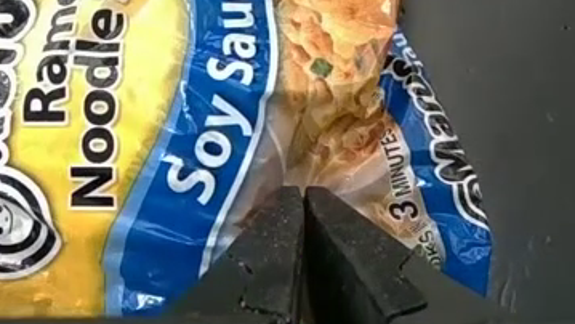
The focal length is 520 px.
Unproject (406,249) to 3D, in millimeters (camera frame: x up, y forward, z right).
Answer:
(-13, 79, 17)

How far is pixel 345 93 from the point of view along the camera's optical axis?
0.10 m

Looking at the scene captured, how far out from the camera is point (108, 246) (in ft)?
0.30

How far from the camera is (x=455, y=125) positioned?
0.422 ft

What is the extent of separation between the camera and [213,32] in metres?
0.09

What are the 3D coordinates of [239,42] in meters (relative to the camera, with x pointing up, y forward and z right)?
(0.022, 0.095, -0.009)

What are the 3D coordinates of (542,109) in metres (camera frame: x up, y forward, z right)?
(0.013, 0.129, 0.061)

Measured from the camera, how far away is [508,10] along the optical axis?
5.53 inches

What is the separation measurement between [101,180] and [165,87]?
0.066 feet

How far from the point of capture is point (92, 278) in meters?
0.09

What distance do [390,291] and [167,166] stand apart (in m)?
0.04

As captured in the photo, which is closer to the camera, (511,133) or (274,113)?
(274,113)

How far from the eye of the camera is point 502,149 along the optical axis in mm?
125

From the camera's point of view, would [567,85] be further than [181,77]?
Yes

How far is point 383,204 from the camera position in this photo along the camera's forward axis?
11.1cm

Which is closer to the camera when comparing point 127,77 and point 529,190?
point 127,77

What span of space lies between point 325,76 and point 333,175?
21mm

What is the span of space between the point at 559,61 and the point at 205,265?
0.10 metres

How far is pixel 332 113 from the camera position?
0.335ft

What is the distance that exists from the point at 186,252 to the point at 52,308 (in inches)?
1.03

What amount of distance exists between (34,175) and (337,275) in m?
0.06
